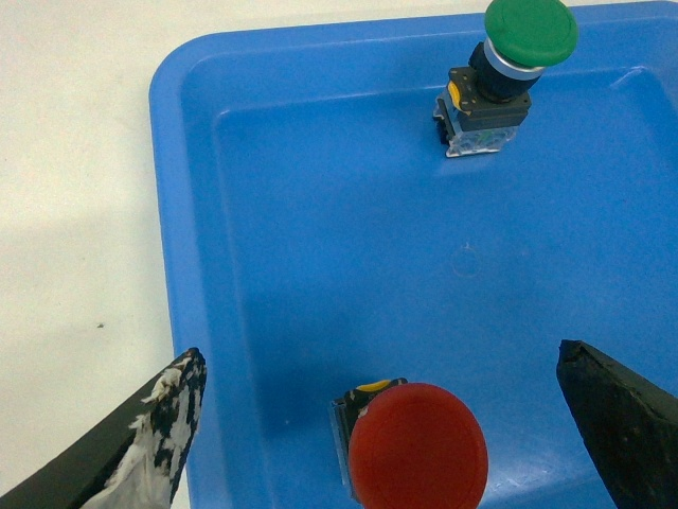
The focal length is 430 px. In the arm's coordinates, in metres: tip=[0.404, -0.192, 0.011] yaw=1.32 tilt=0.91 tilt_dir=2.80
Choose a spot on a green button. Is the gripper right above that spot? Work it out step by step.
Green button: at (530, 30)
Spot straight below the gripper: (353, 389)
Offset right in the image ≈ 0.070 m
Offset up in the image ≈ 0.134 m
Image right, in the arm's axes = (cos(yaw), sin(yaw)) = (cos(1.32), sin(1.32)) = (0.248, 0.969)
Image up, in the arm's axes = (-sin(yaw), cos(yaw)) = (-0.969, 0.248)
Move = offset right × image right + offset up × image up = 0.070 × (0.248, 0.969) + 0.134 × (-0.969, 0.248) = (-0.112, 0.101) m
Goal = tip + move = (0.404, -0.192) + (-0.112, 0.101) = (0.292, -0.091) m
Distance to move = √((-0.112)² + 0.101²) = 0.151 m
Lined up (within 0.02 m)? 0.151 ≥ 0.02, so no
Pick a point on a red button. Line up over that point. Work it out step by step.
Red button: at (415, 449)
Spot straight below the gripper: (353, 389)
Offset right in the image ≈ 0.012 m
Offset up in the image ≈ -0.019 m
Image right, in the arm's axes = (cos(yaw), sin(yaw)) = (cos(1.32), sin(1.32)) = (0.248, 0.969)
Image up, in the arm's axes = (-sin(yaw), cos(yaw)) = (-0.969, 0.248)
Move = offset right × image right + offset up × image up = 0.012 × (0.248, 0.969) + (-0.019) × (-0.969, 0.248) = (0.021, 0.007) m
Goal = tip + move = (0.404, -0.192) + (0.021, 0.007) = (0.425, -0.185) m
Distance to move = √(0.021² + 0.007²) = 0.022 m
Lined up before moving (within 0.02 m)? 0.022 ≥ 0.02, so no
